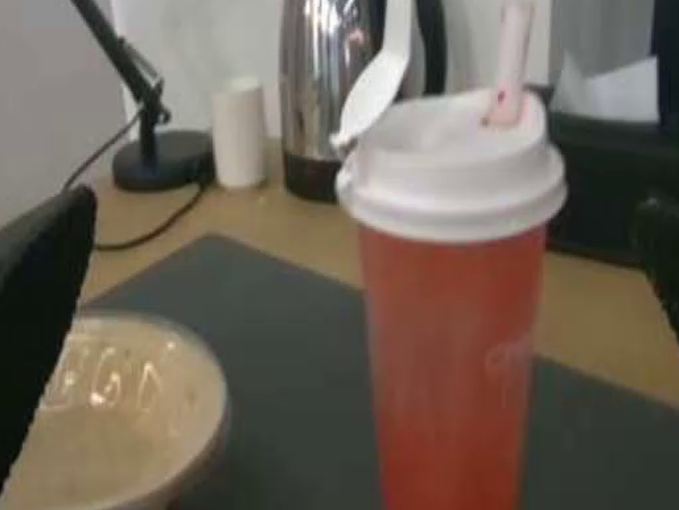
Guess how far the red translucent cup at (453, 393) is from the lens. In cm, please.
25.7 centimeters
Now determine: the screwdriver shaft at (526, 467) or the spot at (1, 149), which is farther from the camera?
Screwdriver shaft not visible
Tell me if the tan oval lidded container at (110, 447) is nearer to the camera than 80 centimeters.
Yes
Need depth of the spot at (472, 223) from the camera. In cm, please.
22.3 centimeters
